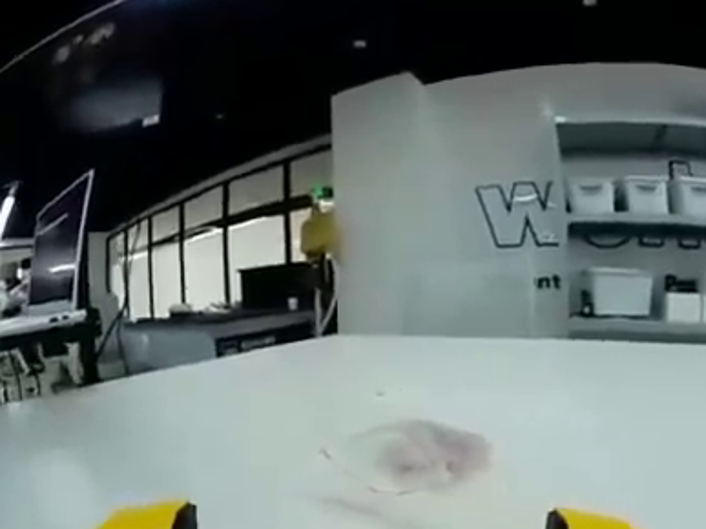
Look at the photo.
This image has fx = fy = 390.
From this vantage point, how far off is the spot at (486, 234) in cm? 263 cm
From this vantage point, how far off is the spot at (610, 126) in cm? 181 cm
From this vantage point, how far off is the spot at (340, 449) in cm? 31 cm
